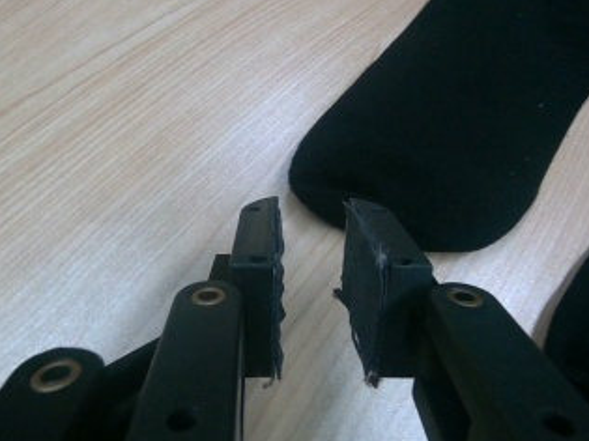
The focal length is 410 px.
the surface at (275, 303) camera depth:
8cm
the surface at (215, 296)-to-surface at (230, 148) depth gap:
8cm
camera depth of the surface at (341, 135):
15cm
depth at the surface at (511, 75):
17cm
